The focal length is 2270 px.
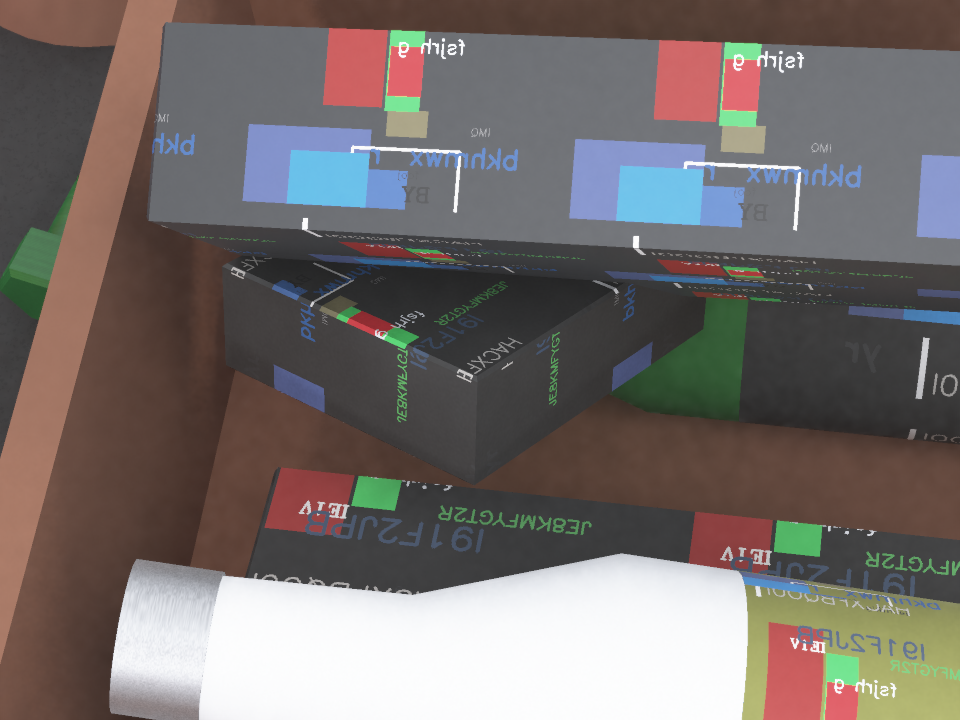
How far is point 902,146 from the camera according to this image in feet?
1.358

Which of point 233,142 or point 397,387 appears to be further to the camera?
point 397,387

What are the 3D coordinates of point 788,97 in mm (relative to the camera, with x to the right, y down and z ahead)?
(57, -48, 419)

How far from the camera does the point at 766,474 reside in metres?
0.579

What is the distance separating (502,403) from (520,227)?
0.055 m

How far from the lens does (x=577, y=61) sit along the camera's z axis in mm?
427

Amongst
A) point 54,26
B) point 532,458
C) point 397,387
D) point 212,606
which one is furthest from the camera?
point 54,26

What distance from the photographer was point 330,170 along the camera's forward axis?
43.5 cm

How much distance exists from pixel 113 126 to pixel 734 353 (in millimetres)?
156

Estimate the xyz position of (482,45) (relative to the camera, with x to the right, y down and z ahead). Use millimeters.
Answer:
(0, -60, 431)

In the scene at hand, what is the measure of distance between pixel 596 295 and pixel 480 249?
4.9 centimetres

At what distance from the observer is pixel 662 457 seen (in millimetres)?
584

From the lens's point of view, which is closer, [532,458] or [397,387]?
[397,387]

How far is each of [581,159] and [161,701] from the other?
0.424ft

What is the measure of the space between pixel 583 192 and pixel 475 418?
0.062m

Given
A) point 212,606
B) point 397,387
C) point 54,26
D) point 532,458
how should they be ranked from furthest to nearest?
point 54,26 > point 532,458 > point 397,387 > point 212,606

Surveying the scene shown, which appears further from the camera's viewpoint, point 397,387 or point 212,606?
point 397,387

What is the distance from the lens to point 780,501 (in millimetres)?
575

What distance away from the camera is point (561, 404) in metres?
0.489

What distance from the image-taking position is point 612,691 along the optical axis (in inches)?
16.28

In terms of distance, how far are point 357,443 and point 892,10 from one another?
0.573 ft

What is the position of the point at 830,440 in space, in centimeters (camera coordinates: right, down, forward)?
(9.0, 2.1, 58.2)

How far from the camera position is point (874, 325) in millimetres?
535
